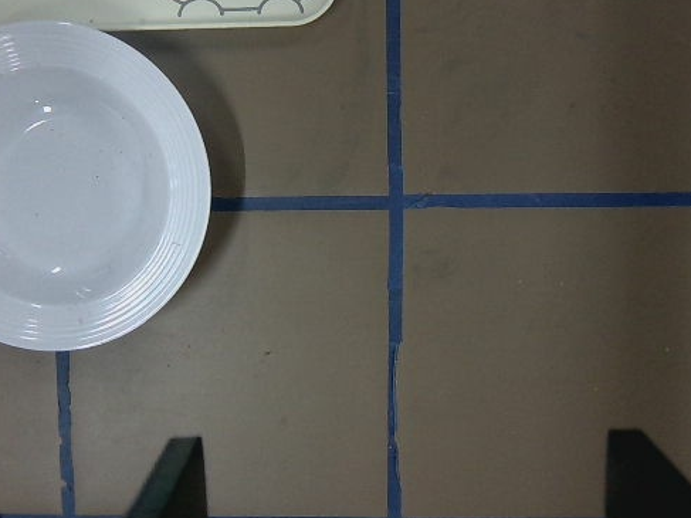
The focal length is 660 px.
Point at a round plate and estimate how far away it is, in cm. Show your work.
Position in the image: (54, 171)
Edges: (52, 23), (52, 349)
Size in pixels = 349 − 23 = 326 px
Real size ≈ 22.1 cm
Distance = focal length × real size ÷ size in pixels = 660 × 22.1 ÷ 326 = 44.7 cm
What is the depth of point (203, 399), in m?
0.488
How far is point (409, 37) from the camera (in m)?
0.462
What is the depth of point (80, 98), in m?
0.457
